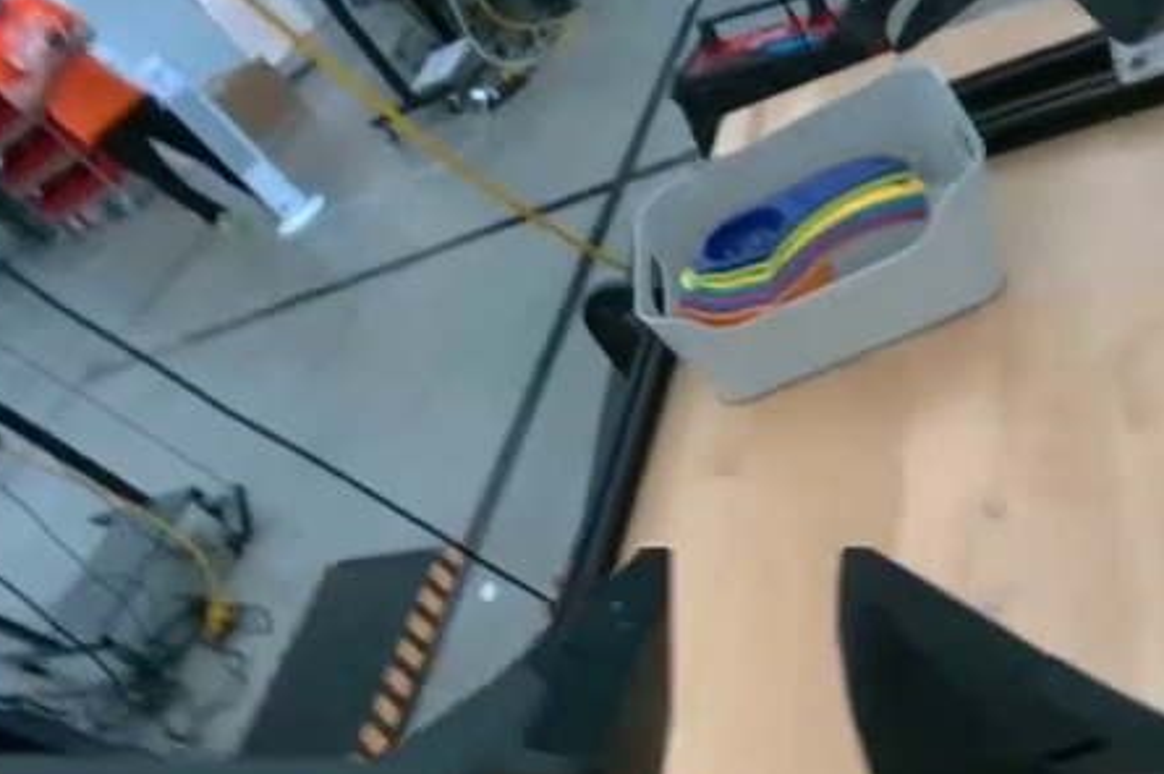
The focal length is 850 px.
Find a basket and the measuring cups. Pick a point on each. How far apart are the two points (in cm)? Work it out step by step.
Basket: at (817, 299), depth: about 44.7 cm
Measuring cups: at (804, 234), depth: about 45.8 cm
Gap in the image plane: about 3.8 cm
Depth gap = 45.8 - 44.7 = 1.1 cm
Total distance = sqrt(gap in the image plane^2 + depth gap^2) = sqrt(3.8^2 + 1.1^2) = 4.0 cm
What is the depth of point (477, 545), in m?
1.92
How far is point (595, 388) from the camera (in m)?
2.07
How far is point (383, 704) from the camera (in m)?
1.73
